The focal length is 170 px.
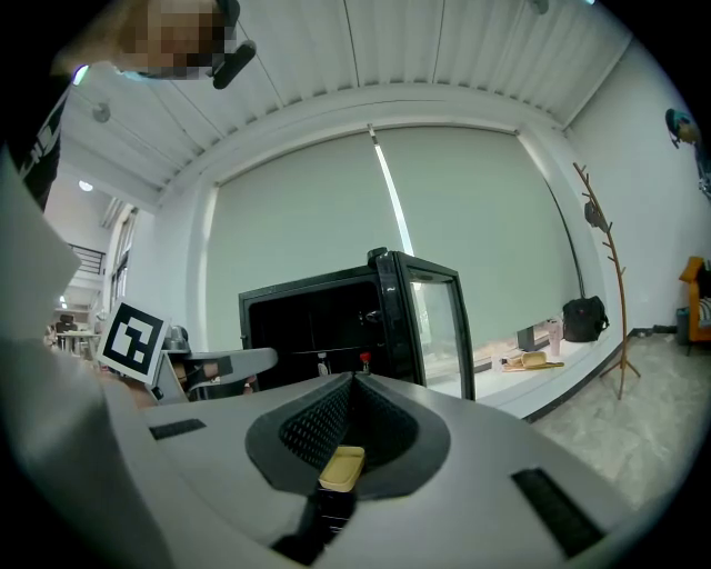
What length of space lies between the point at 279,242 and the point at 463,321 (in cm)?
123.7

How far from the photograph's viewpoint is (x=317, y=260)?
1115 millimetres

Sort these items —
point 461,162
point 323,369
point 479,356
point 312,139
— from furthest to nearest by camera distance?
point 312,139, point 461,162, point 479,356, point 323,369

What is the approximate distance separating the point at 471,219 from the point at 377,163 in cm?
83.7

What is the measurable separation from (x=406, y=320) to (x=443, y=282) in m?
0.313

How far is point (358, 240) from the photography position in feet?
3.595

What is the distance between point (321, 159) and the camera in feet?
4.026

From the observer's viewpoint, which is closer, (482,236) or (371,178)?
(482,236)

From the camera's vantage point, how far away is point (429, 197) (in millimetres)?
1068

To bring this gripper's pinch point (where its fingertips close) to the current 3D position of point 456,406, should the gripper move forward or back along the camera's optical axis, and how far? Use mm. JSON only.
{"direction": "back", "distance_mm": 47}

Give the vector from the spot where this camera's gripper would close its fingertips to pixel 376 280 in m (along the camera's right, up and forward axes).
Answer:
(0.043, 0.069, 0.215)

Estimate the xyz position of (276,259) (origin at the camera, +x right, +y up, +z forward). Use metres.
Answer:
(-0.597, 0.215, 1.158)

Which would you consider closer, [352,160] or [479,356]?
[479,356]

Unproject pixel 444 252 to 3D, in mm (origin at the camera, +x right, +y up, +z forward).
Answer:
(571, 234, 1012)

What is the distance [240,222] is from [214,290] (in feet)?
2.086

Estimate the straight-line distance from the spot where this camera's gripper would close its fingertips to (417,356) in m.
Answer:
0.174

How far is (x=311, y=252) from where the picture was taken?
3.693 ft

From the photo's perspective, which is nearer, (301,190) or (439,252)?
(439,252)

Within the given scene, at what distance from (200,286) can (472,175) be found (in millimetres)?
2503

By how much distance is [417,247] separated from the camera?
103.7 cm

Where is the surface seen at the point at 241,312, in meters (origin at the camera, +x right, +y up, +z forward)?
(-0.290, -0.060, 0.371)

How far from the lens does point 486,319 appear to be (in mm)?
930

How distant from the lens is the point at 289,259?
114.2 cm

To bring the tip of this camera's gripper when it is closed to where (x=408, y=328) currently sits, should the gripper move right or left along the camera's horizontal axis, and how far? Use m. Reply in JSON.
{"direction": "right", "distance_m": 0.085}

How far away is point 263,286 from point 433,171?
156.4 cm

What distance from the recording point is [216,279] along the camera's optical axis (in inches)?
48.15

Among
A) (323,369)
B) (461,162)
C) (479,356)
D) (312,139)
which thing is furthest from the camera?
(312,139)
